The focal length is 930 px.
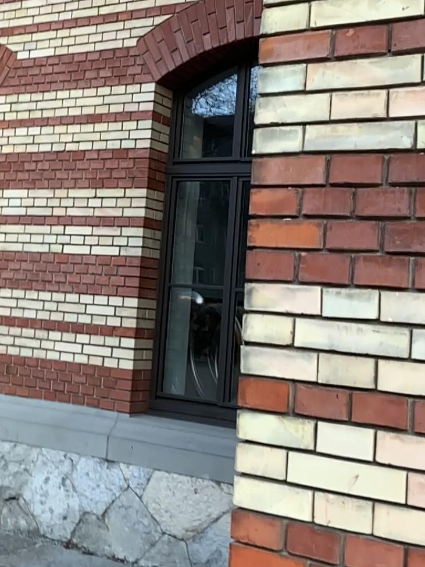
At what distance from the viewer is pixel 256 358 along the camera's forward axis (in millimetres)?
2069

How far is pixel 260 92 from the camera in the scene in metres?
2.10

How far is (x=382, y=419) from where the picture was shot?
6.29ft

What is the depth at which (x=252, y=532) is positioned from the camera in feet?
6.74

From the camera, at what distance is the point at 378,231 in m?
1.95

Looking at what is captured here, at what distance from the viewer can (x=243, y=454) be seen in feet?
6.83

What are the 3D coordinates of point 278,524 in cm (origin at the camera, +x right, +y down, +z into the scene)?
(14, 50, 202)

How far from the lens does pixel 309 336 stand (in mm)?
2012

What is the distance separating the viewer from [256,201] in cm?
210

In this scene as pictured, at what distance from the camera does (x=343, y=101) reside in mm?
2002
